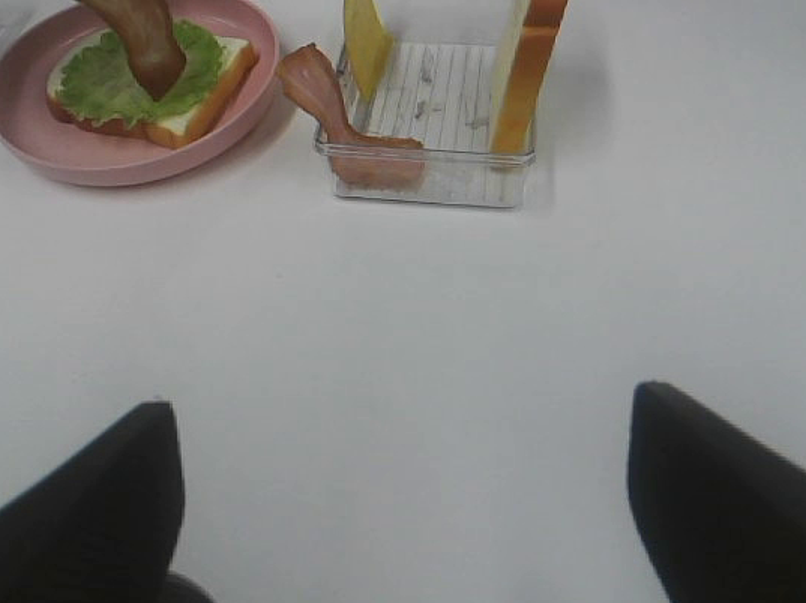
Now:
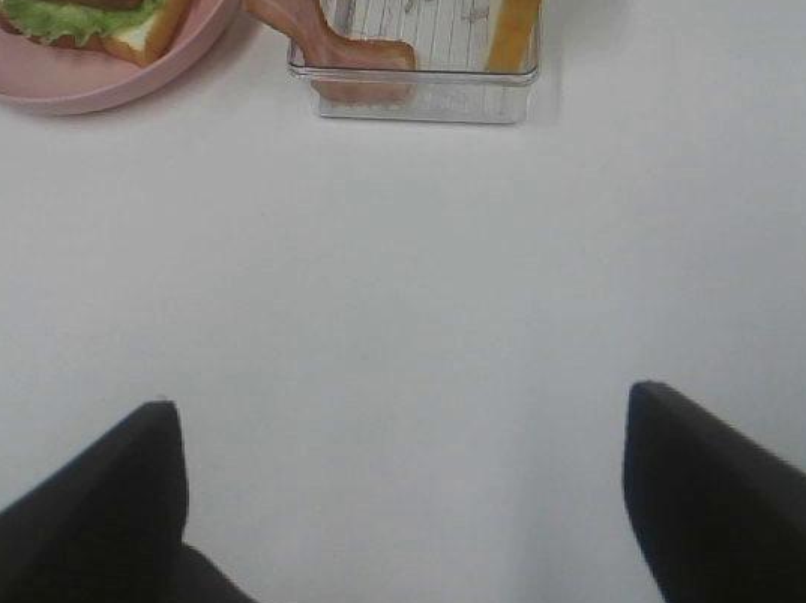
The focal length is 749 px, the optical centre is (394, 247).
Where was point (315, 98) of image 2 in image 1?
[334, 180]
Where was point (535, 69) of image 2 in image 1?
[532, 153]
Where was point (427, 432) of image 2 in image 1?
[429, 472]
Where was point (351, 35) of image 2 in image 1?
[368, 133]
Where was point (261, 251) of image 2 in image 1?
[277, 306]
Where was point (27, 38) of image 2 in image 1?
[79, 123]
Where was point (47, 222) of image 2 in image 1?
[77, 276]
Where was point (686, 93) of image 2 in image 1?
[665, 189]
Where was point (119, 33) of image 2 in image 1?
[162, 120]
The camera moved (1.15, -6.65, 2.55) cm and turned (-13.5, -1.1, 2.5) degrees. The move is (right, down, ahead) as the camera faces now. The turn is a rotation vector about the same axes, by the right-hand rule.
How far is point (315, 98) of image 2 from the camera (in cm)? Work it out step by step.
Same point in image 1: (334, 180)
Lens distortion: small
Corrected for the turn = (334, 180) rotated by (13.5, 1.1, -2.5) degrees = (339, -2)
Parallax in y = -2 - 98 = -100 px
Pixels from centre = -2 - 247 = -249 px
Depth = (focal length × move down - pixels from centre × move ahead) / parallax = (749 × (-6.65) - (-249) × 2.55) / (-100) = (-4980.85 - (-634.95)) / (-100) = -4345.9 / (-100) = 43.5 cm
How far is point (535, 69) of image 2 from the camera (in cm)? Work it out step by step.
Same point in image 1: (532, 153)
Lens distortion: small
Corrected for the turn = (532, 153) rotated by (13.5, 1.1, -2.5) degrees = (547, -43)
Parallax in y = -43 - 69 = -112 px
Pixels from centre = -43 - 247 = -290 px
Depth = (focal length × move down - pixels from centre × move ahead) / parallax = (749 × (-6.65) - (-290) × 2.55) / (-112) = (-4980.85 - (-739.5)) / (-112) = -4241.35 / (-112) = 37.9 cm
